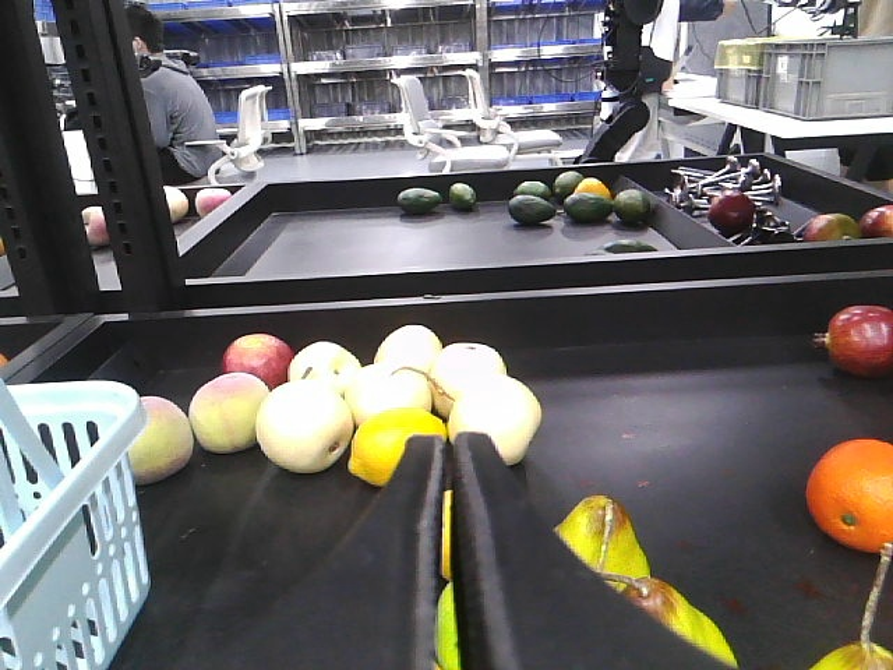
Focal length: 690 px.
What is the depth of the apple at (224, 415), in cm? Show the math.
Actual size ≈ 7.8 cm
Opposite edges: (215, 452), (235, 373)
Size in the image = sqrt((235 - 215)^2 + (452 - 373)^2) = 81 px
Depth = focal length * actual size / size in the image = 690 * 7.8 / 81 = 66.4 cm
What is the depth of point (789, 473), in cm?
58.8
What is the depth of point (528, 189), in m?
1.505
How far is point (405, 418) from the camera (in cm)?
60.2
